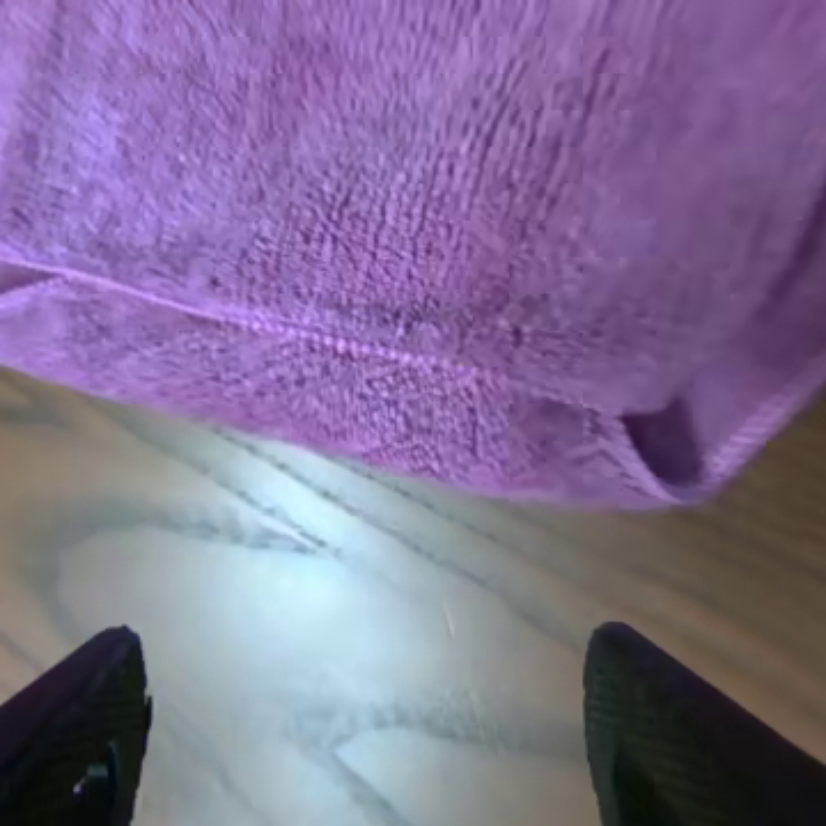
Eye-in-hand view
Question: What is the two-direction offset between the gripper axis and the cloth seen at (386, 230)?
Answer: 6 millimeters to the right, 39 millimeters up

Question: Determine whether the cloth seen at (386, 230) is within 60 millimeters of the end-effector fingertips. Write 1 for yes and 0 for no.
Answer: 0

